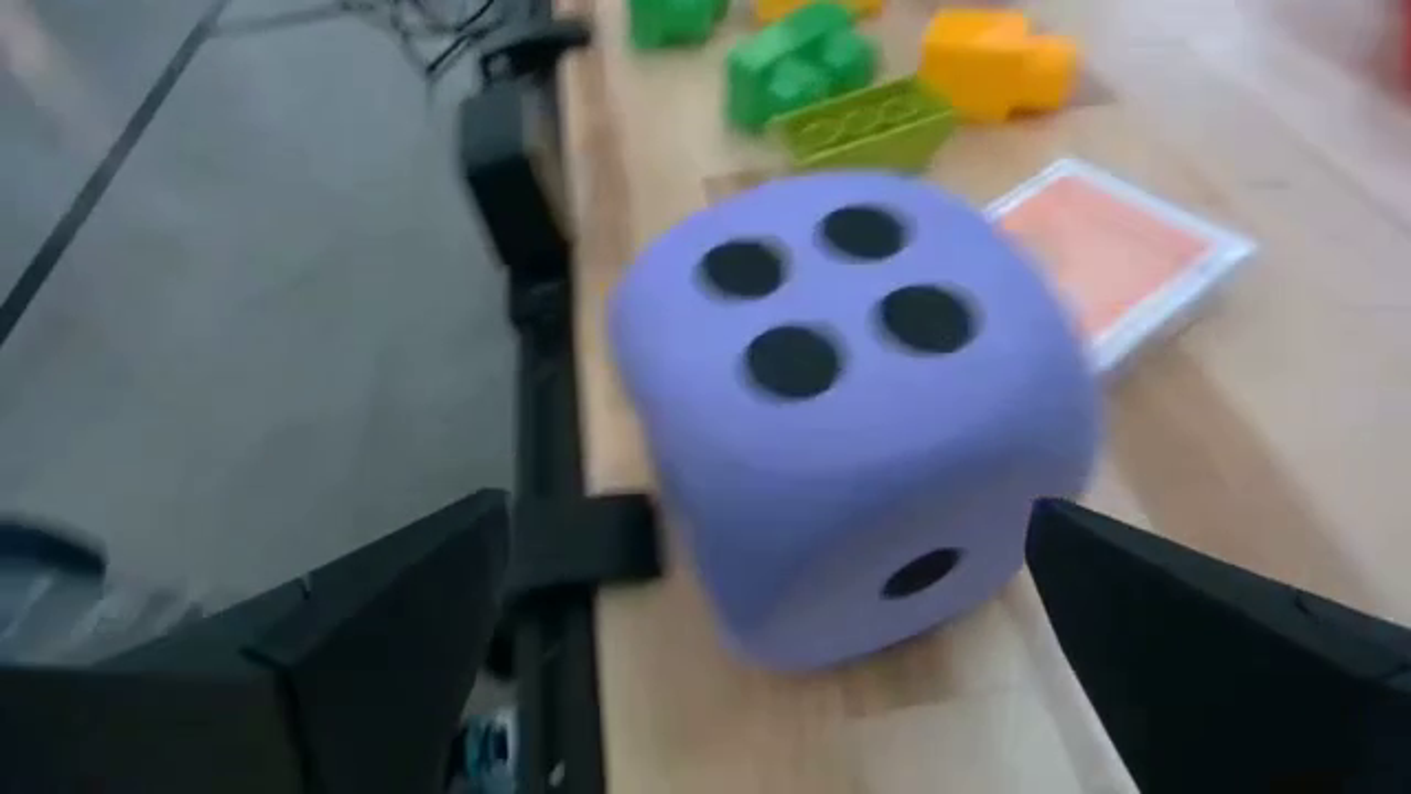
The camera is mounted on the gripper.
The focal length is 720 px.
Which way, right or left in the camera view, would the card at pixel <1134, 256> need to slide to close the horizontal gap with the purple die at pixel <845, 338>?
[A] left
[B] right
Answer:
A
First claim: the purple die at pixel <845, 338> is nearer the camera than the card at pixel <1134, 256>. Second claim: the card at pixel <1134, 256> is nearer the camera than the purple die at pixel <845, 338>. Which is false, the first claim or the second claim?
[A] the first claim
[B] the second claim
Answer:
B
